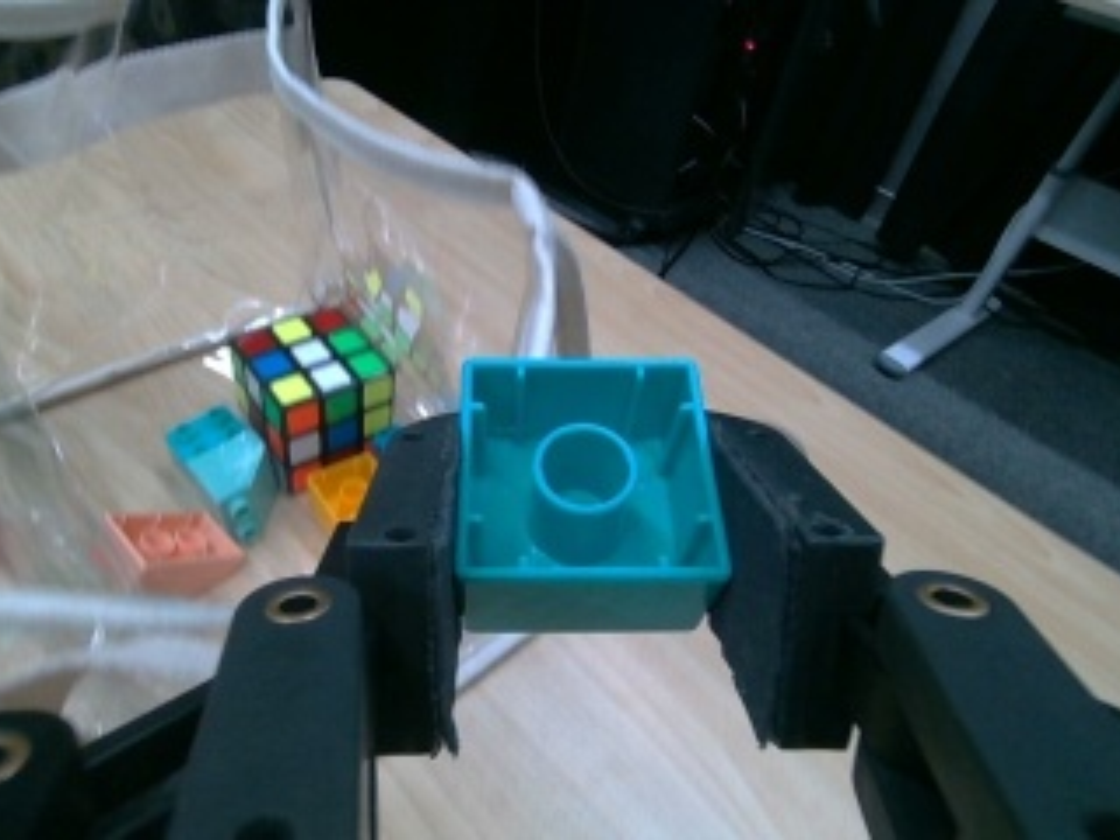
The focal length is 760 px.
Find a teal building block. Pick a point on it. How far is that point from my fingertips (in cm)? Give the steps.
Where the fingertips would meet: at (577, 465), depth: about 11.2 cm
Teal building block: at (215, 446), depth: about 34.1 cm
Forward = object depth - fingertip depth = 34.1 - 11.2 = 22.9 cm
Right of the fingertips: about -14.4 cm
Down from the fingertips: about 0.5 cm
Total distance = sqrt(forward^2 + right^2 + down^2) = sqrt(22.9^2 + (-14.4)^2 + 0.5^2) = 27.1 cm
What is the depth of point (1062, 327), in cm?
189.0
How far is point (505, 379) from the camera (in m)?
0.097
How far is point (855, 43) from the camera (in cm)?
200.0
